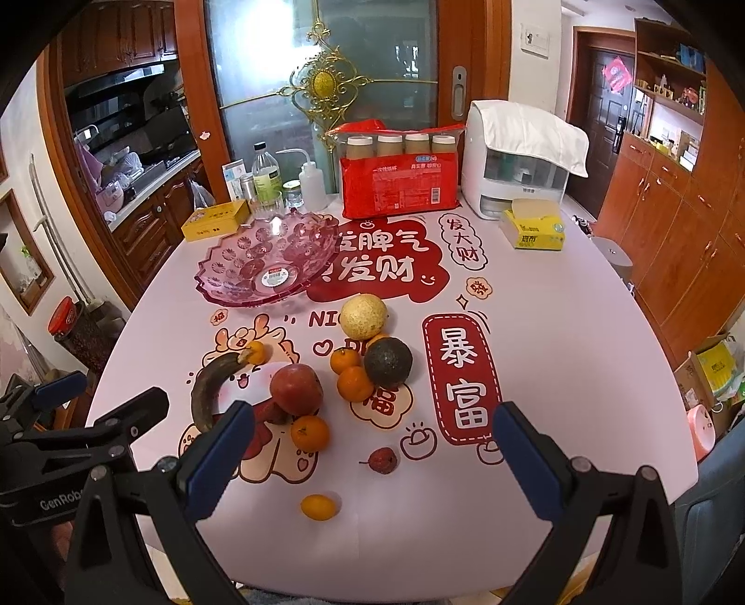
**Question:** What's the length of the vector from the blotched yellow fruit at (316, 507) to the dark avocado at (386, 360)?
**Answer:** 0.179 metres

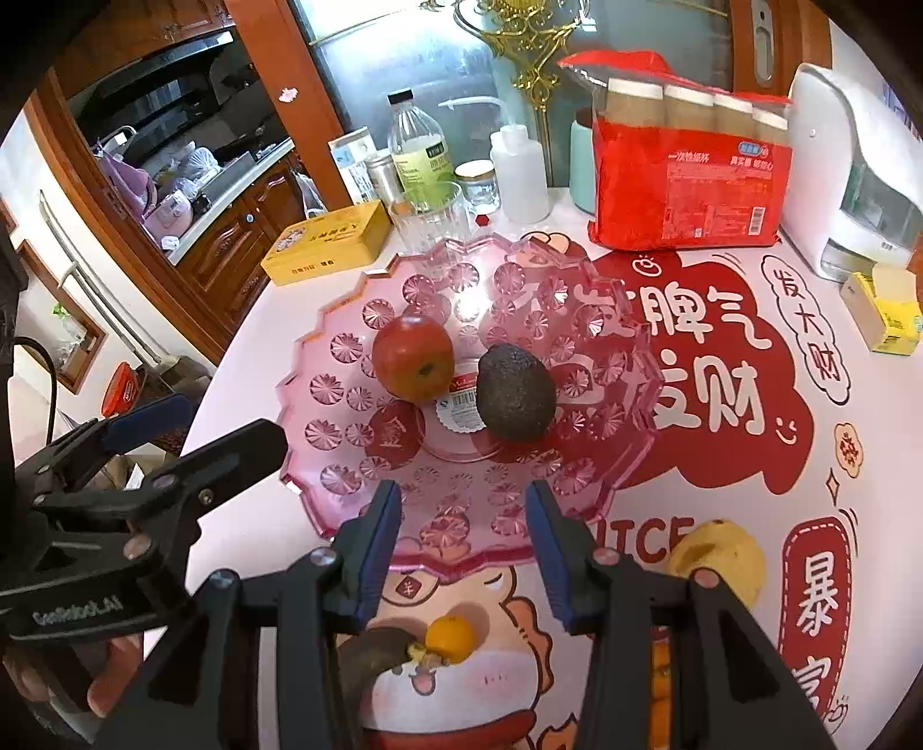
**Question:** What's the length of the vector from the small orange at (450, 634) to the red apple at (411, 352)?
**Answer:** 0.192 metres

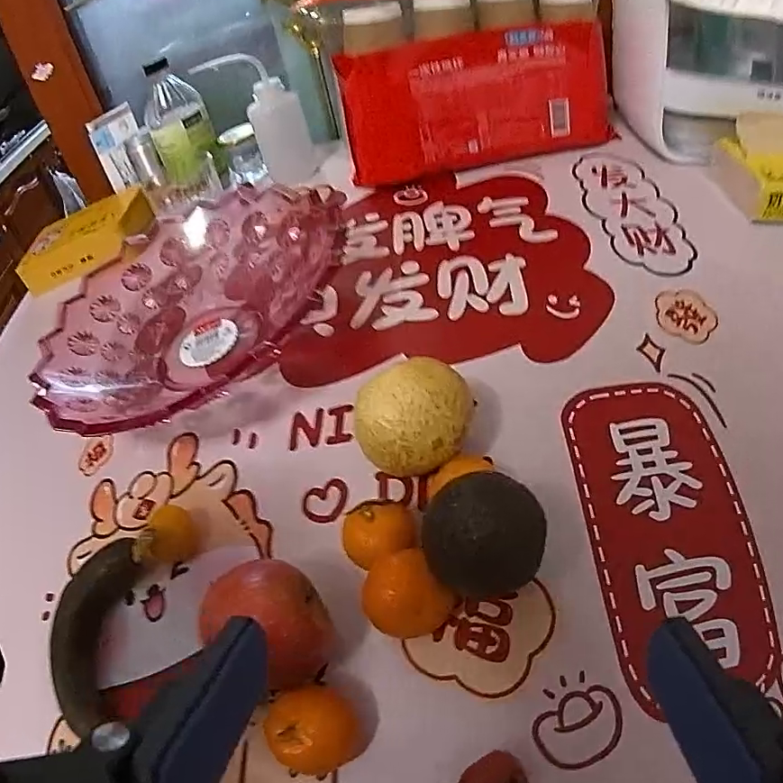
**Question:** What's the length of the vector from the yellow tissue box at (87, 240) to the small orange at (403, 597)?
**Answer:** 0.581 metres

